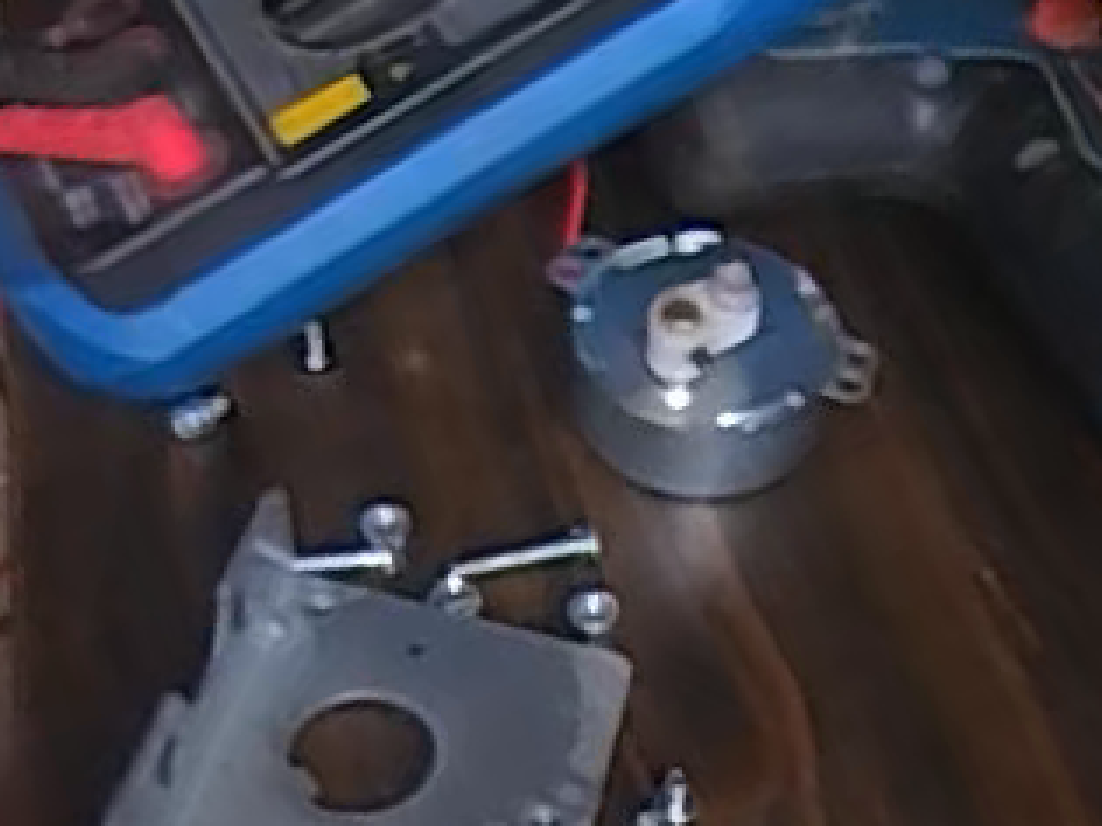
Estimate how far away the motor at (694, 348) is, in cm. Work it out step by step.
Opposite edges: (570, 366), (876, 366)
Physical span ≈ 5.7 cm
Span in the image = 876 − 570 = 306 px
Focal length ≈ 1950 px
Distance from the camera = focal length × physical span ÷ span in the image = 1950 × 5.7 ÷ 306 = 36.3 cm
